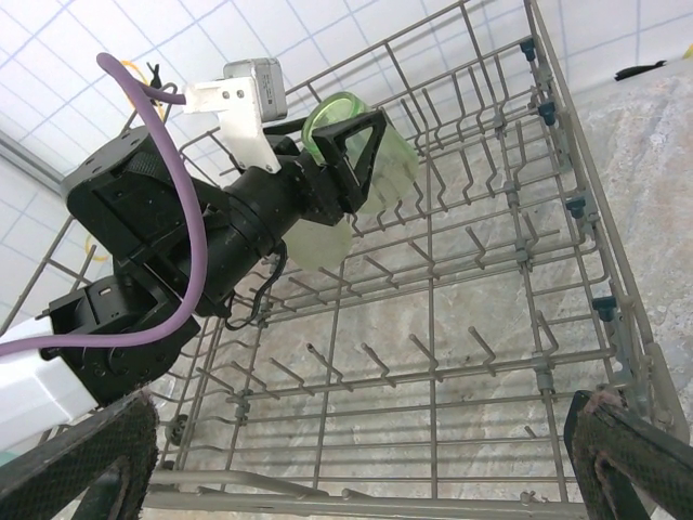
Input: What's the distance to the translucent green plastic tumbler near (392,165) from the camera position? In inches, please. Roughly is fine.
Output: 15
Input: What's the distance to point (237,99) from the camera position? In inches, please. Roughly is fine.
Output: 11
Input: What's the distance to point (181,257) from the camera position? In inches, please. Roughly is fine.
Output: 11
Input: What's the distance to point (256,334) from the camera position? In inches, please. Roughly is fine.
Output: 22
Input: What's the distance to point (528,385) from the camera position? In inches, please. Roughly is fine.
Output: 14
